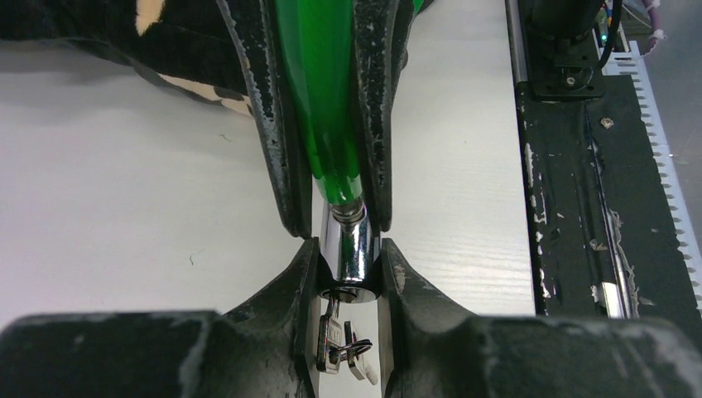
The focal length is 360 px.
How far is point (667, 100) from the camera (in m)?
0.352
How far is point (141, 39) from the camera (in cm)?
30.4
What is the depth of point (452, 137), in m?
0.362
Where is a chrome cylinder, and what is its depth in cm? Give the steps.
Location: (349, 242)
Edge pixels: (321, 252), (379, 252)
Apparent size = 379 - 321 = 58 px
Physical size ≈ 1.9 cm
Distance = focal length · physical size / apparent size = 360 · 1.9 / 58 = 11.8 cm
